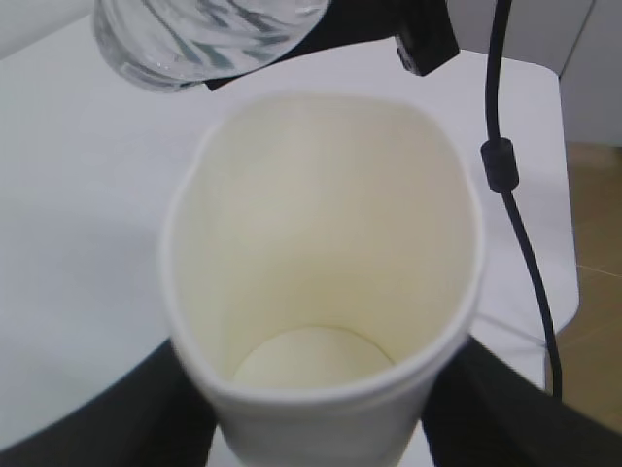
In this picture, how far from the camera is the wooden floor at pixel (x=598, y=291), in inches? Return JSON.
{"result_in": 46.6}
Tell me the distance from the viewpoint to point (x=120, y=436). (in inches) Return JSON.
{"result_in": 2.7}
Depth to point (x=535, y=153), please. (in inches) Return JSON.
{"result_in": 17.8}
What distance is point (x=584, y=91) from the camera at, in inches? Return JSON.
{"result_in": 58.5}
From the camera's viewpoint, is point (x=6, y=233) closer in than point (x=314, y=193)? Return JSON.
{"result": false}
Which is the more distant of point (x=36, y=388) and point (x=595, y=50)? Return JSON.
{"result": "point (x=595, y=50)"}
